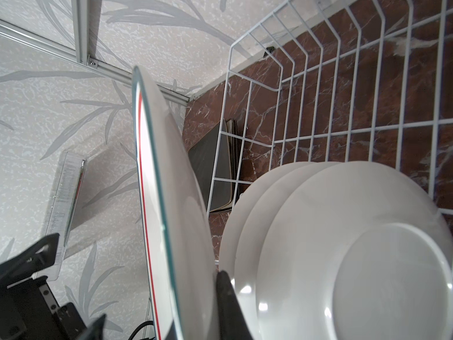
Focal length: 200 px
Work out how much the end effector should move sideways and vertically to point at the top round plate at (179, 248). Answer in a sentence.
Relative to where the gripper currently aims, the top round plate at (179, 248) lies 8 millimeters to the left and 36 millimeters up.
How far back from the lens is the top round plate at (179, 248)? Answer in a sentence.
The top round plate at (179, 248) has a depth from the camera of 65 millimeters.
